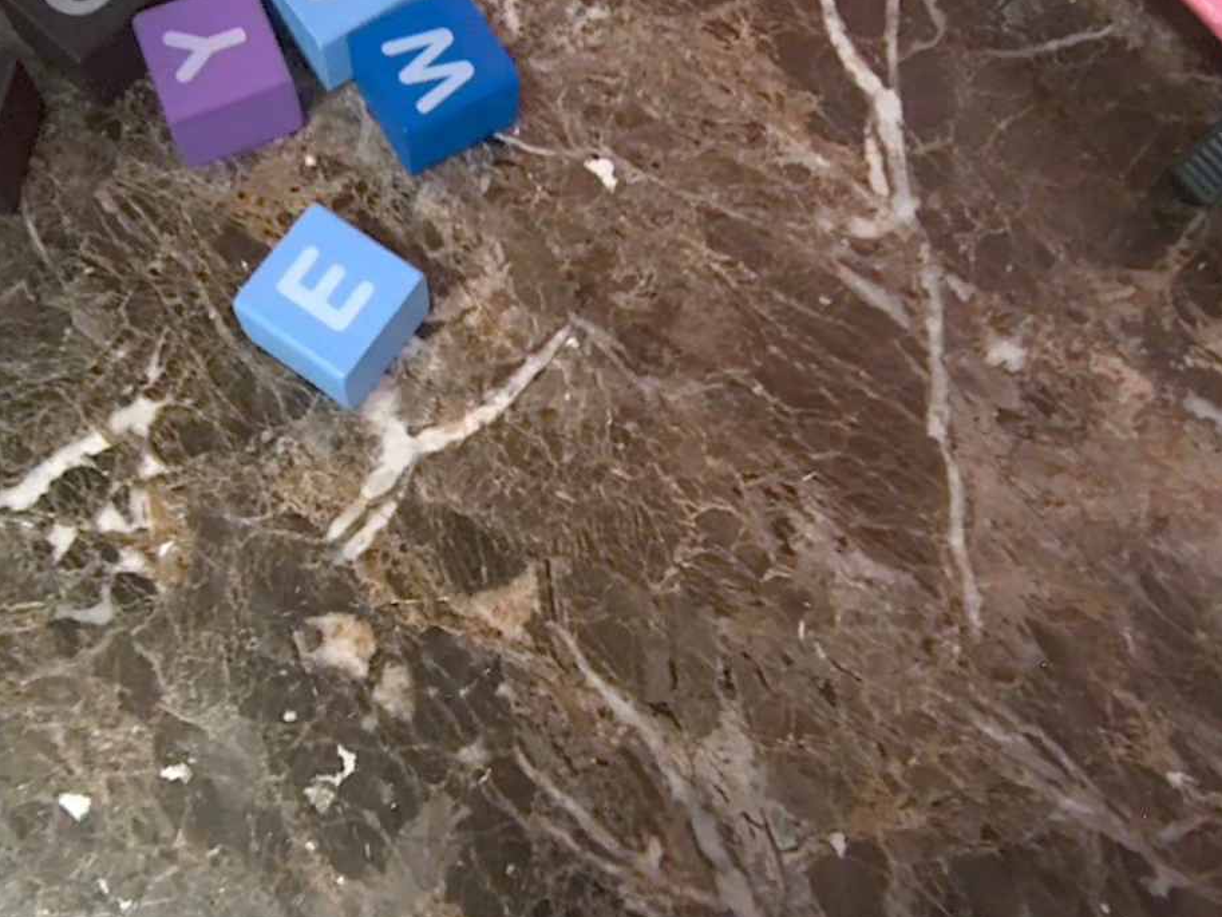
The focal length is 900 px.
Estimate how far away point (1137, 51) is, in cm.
22.7
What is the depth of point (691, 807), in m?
0.181
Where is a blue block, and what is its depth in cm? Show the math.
Pixel: (335, 296)
Edges: (267, 259), (399, 351)
Size in the image = sqrt((399 - 267)**2 + (351 - 259)**2) = 161 px
True size ~ 3.4 cm
Depth = focal length * true size / size in the image = 900 * 3.4 / 161 = 19.0 cm
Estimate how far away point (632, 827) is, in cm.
17.9
